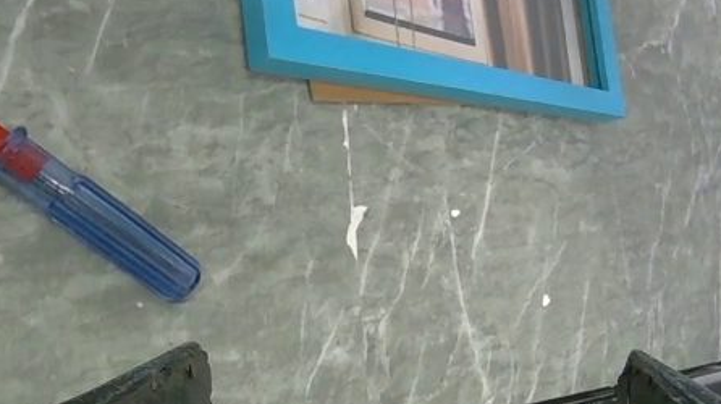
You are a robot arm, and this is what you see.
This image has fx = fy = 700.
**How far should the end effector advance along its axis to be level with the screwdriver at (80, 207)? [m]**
Estimated 0.12 metres.

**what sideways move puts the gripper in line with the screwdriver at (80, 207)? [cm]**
Estimate: 14 centimetres to the left.

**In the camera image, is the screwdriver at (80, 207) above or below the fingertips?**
The screwdriver at (80, 207) appears above the fingertips in the camera image.

